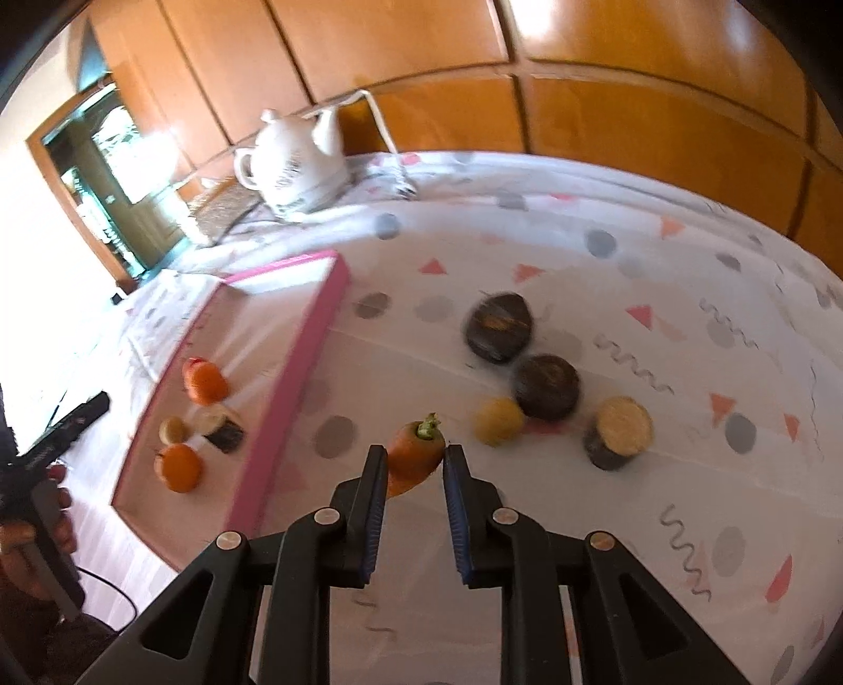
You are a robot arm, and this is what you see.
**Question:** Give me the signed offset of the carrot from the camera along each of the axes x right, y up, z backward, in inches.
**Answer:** [0.0, -1.3, -4.7]

